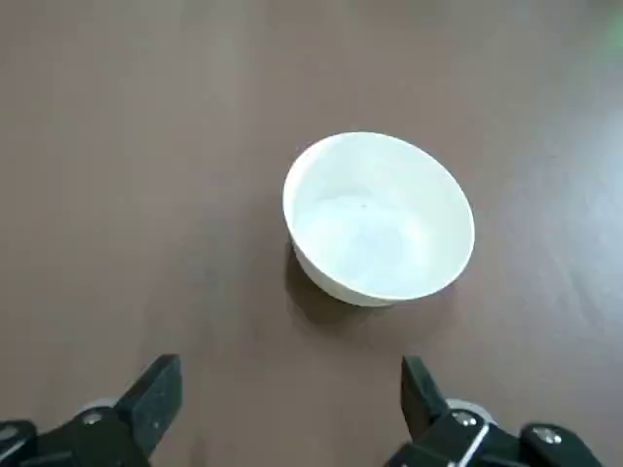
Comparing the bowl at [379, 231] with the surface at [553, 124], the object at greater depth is the surface at [553, 124].
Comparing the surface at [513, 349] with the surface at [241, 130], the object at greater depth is the surface at [241, 130].
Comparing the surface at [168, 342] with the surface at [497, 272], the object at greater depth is the surface at [497, 272].
